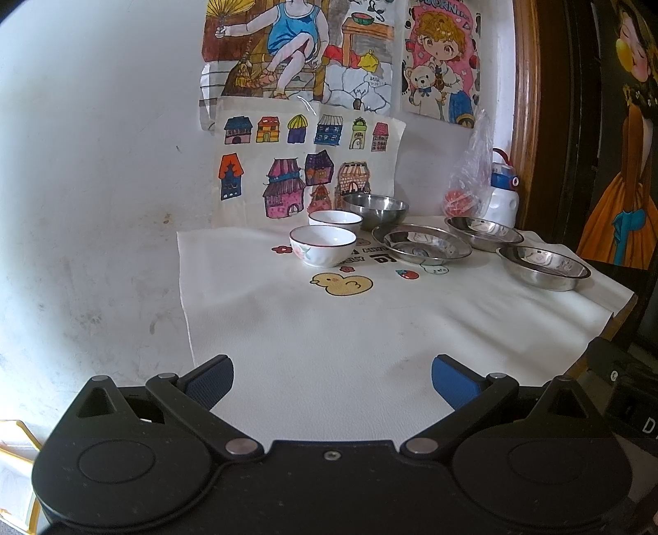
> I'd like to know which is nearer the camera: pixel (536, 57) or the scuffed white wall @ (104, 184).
That would be the scuffed white wall @ (104, 184).
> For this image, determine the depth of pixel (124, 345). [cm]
I'd say 53.1 cm.
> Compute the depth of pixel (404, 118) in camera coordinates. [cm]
It's about 58.7 cm away.
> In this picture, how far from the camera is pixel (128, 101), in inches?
Depth: 14.0 in.
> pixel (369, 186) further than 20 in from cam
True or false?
True
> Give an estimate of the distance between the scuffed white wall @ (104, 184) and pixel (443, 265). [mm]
Best guess: 573 mm.
